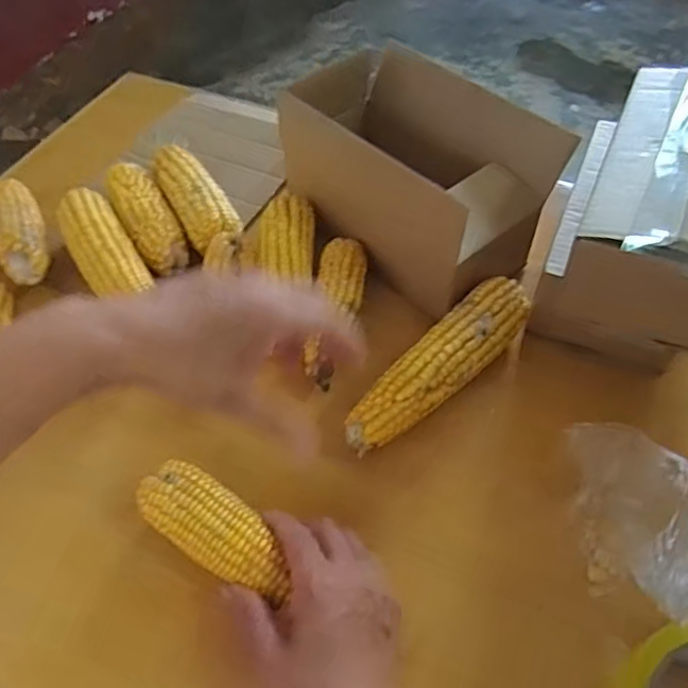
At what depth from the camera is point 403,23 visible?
6.829 ft

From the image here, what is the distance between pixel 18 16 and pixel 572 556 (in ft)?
7.067

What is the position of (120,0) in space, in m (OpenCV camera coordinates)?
(-0.755, -1.161, 2.126)

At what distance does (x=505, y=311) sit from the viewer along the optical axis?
0.477m

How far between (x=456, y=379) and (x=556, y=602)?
159mm

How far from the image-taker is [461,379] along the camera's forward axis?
1.510 feet

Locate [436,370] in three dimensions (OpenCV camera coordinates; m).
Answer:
(0.066, 0.019, 0.450)

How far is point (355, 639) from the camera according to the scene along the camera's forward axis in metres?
0.337

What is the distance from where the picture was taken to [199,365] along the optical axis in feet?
0.999

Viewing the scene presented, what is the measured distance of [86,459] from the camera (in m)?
0.460

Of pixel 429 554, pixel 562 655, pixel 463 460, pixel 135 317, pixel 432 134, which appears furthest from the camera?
pixel 432 134

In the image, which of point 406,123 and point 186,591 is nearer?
point 186,591

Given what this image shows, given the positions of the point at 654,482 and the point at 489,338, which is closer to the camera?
the point at 654,482

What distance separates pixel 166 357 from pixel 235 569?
0.508ft

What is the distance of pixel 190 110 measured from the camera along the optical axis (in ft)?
2.311

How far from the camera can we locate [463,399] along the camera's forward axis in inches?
18.95

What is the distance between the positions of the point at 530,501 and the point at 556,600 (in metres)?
0.067

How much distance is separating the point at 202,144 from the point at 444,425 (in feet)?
1.385

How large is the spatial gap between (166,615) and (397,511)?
0.163 meters

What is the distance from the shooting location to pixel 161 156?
1.941 feet

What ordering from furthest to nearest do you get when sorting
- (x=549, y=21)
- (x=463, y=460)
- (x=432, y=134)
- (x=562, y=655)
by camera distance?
1. (x=549, y=21)
2. (x=432, y=134)
3. (x=463, y=460)
4. (x=562, y=655)

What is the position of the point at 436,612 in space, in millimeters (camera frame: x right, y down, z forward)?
(58, 166, 391)

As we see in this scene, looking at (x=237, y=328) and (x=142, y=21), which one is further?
(x=142, y=21)
